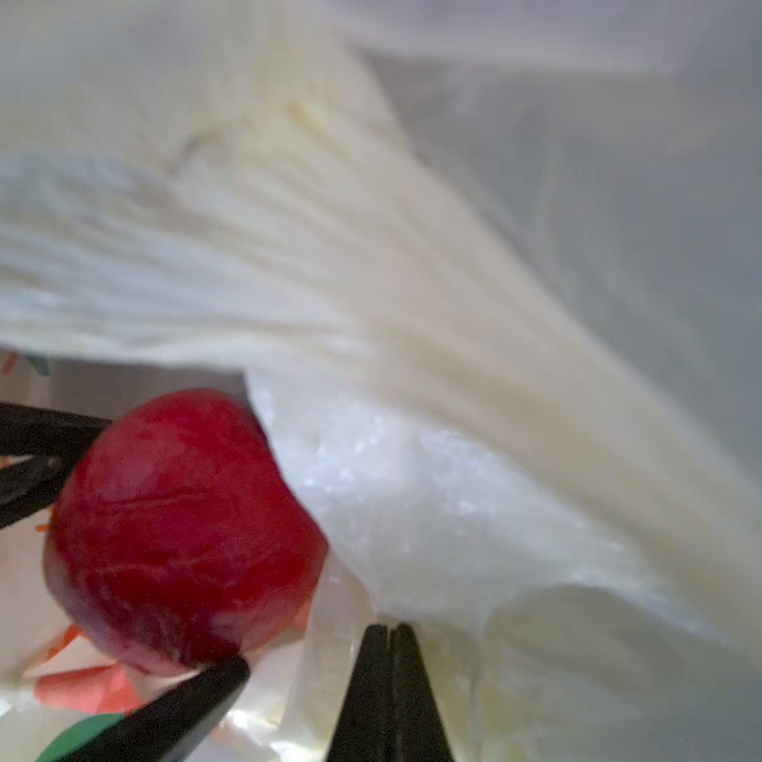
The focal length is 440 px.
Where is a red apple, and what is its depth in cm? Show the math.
Pixel: (184, 556)
Opposite edges: (108, 428), (238, 652)
Size in pixels = sqrt((238 - 108)^2 + (652 - 428)^2) = 259 px
Physical size: about 5.7 cm
Depth = focal length * physical size / size in pixels = 440 * 5.7 / 259 = 9.7 cm
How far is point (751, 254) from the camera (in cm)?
10.1
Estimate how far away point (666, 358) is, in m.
0.11
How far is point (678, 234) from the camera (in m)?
0.10
